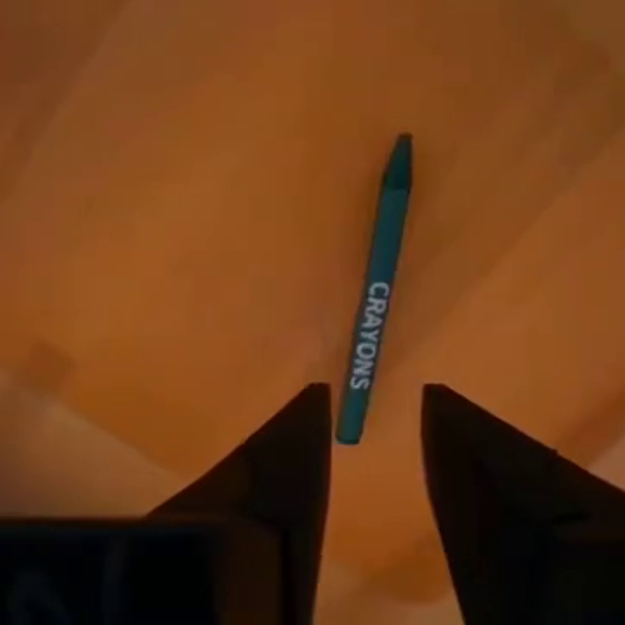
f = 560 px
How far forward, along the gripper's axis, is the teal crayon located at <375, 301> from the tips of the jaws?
45 millimetres.
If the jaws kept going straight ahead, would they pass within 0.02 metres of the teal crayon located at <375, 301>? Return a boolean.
True
